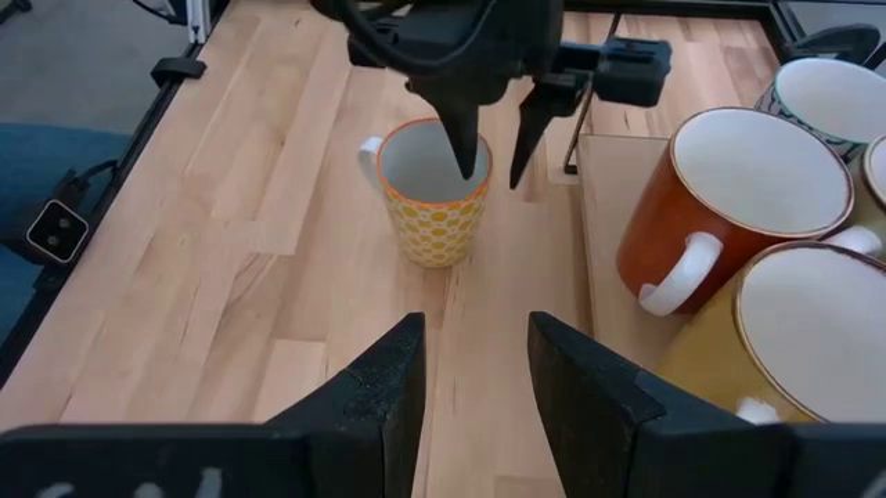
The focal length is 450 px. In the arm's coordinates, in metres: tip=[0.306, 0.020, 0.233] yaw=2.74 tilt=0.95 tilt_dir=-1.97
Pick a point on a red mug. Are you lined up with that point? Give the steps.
Red mug: pixel (727, 208)
Where the gripper would land if lowered straight down: (456, 475)
Gap right in the image ≈ 0.138 m
Gap up in the image ≈ 0.103 m
Image right, in the arm's axes = (cos(yaw), sin(yaw)) = (cos(2.74), sin(2.74)) = (-0.920, 0.391)
Image up, in the arm's axes = (-sin(yaw), cos(yaw)) = (-0.391, -0.920)
Move = gap right * image right + gap up * image up = 0.138 * (-0.920, 0.391) + 0.103 * (-0.391, -0.920) = (-0.167, -0.041) m
New position = tip + move = (0.306, 0.020) + (-0.167, -0.041) = (0.139, -0.021) m
Distance to move = sqrt((-0.167)^2 + (-0.041)^2) = 0.172 m
Lined up (within 0.02 m)? 0.172 >= 0.02, so no
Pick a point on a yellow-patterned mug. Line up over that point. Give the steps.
Yellow-patterned mug: pixel (436, 223)
Where the gripper would land if lowered straight down: (456, 475)
Gap right in the image ≈ -0.014 m
Gap up in the image ≈ 0.151 m
Image right, in the arm's axes = (cos(yaw), sin(yaw)) = (cos(2.74), sin(2.74)) = (-0.920, 0.391)
Image up, in the arm's axes = (-sin(yaw), cos(yaw)) = (-0.391, -0.920)
Move = gap right * image right + gap up * image up = -0.014 * (-0.920, 0.391) + 0.151 * (-0.391, -0.920) = (-0.046, -0.144) m
New position = tip + move = (0.306, 0.020) + (-0.046, -0.144) = (0.260, -0.124) m
Distance to move = sqrt((-0.046)^2 + (-0.144)^2) = 0.151 m
Lined up before the move (within 0.02 m)? 0.151 >= 0.02, so no
